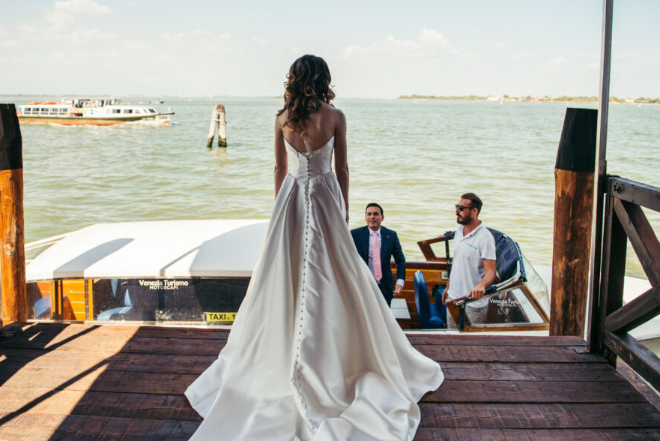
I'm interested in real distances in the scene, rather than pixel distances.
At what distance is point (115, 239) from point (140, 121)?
4829 centimetres

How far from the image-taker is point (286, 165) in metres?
2.92

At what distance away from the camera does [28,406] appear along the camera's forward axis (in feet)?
8.72

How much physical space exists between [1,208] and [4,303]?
747 millimetres

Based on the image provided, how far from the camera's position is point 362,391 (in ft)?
8.32

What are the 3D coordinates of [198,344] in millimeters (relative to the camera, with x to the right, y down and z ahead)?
(-823, 773, 3444)

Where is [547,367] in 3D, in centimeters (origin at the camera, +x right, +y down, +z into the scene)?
(124, 84, 321)

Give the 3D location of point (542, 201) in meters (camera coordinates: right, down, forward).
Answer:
(7.36, -0.66, 19.48)

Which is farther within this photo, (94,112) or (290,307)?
(94,112)

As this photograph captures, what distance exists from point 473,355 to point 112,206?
17520 mm

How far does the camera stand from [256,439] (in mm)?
2293

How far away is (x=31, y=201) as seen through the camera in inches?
750

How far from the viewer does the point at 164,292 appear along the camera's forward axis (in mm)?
5462

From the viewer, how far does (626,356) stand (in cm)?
304

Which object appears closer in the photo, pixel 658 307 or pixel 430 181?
pixel 658 307

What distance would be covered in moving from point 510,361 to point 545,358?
0.72 feet

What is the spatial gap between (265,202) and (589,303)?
1581cm

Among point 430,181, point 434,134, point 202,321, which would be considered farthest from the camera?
point 434,134

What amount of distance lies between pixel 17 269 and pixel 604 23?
4418 mm

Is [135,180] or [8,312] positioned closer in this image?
[8,312]

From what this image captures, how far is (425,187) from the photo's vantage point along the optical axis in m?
21.6

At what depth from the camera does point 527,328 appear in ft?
18.1

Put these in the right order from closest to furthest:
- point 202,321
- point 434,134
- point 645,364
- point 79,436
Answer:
point 79,436 < point 645,364 < point 202,321 < point 434,134
